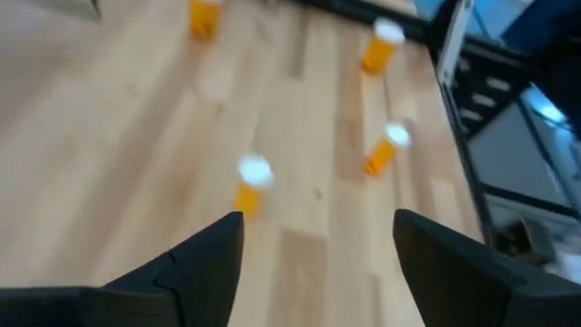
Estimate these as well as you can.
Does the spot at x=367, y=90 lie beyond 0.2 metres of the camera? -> yes
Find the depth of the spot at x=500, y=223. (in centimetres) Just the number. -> 38.2
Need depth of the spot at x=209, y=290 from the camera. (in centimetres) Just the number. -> 7.3
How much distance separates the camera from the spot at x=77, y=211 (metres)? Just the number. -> 0.263
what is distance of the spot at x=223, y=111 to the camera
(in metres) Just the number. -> 0.375
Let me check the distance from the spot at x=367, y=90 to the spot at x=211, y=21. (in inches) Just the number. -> 9.5
